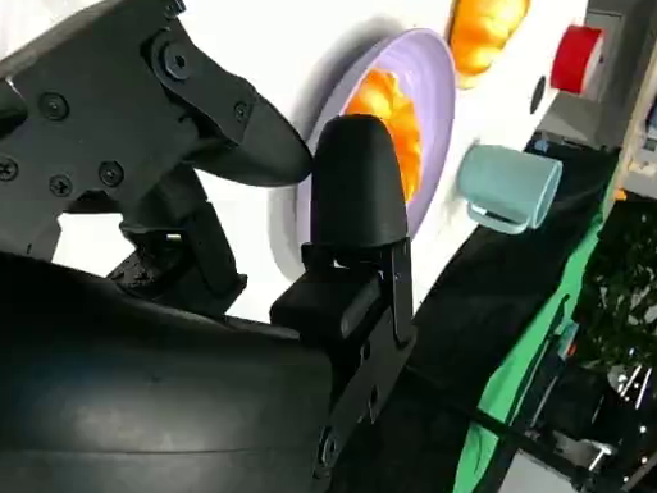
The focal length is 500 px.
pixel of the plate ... (436, 63)
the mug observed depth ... 0.53m
